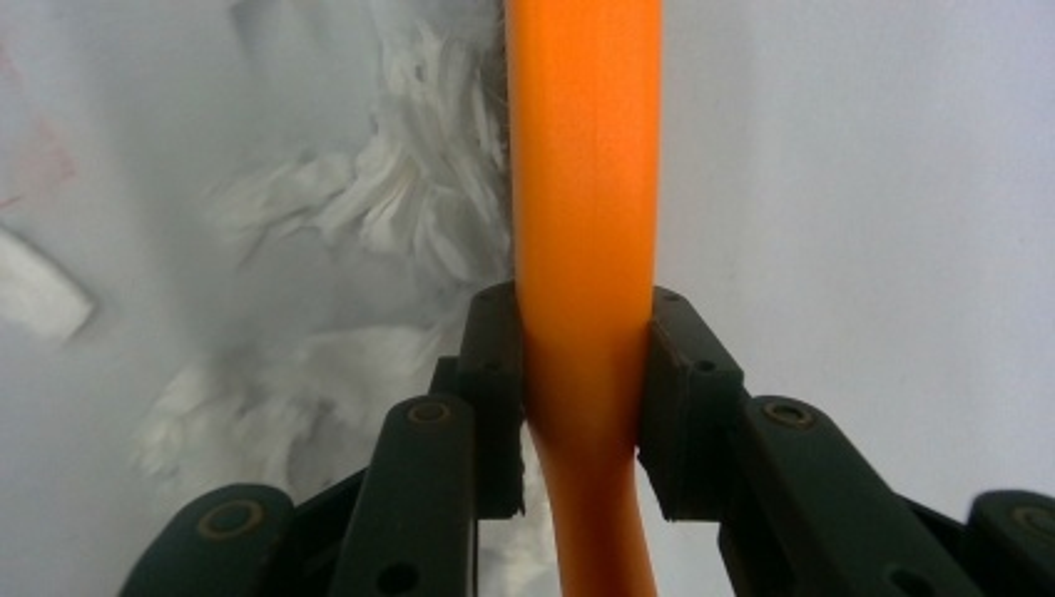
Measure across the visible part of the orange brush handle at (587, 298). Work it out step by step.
Actual size ≈ 2.1 cm
Endpoints: (521, 298), (650, 298)
Size in pixels = 650 - 521 = 129 px
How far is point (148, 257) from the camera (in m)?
0.147
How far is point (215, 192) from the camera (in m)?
0.146
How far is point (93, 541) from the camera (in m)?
0.158
